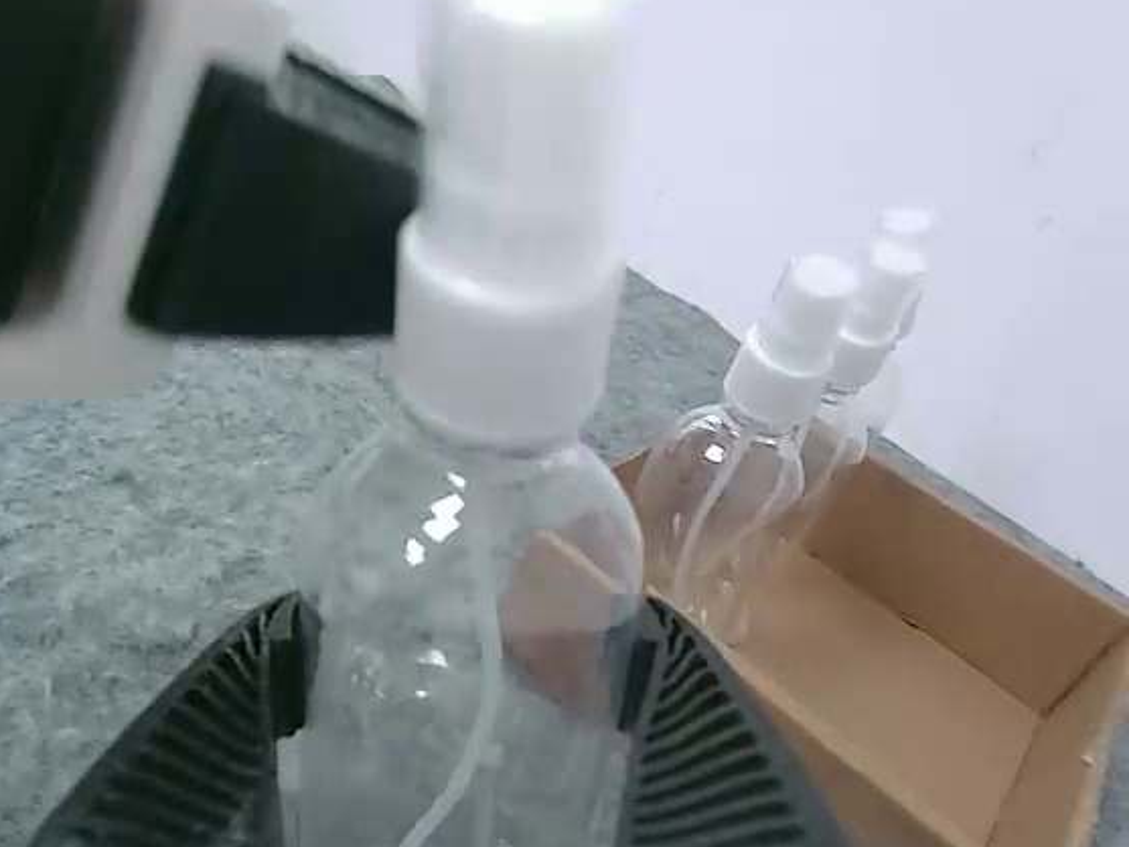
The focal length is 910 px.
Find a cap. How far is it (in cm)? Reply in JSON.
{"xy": [775, 381], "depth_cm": 27.6}
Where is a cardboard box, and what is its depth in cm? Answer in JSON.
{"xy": [933, 665], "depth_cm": 36.0}
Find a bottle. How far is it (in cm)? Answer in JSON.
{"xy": [473, 584], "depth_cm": 10.5}
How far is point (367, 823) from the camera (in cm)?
12.6
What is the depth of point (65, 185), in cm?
7.5
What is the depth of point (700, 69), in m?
0.562
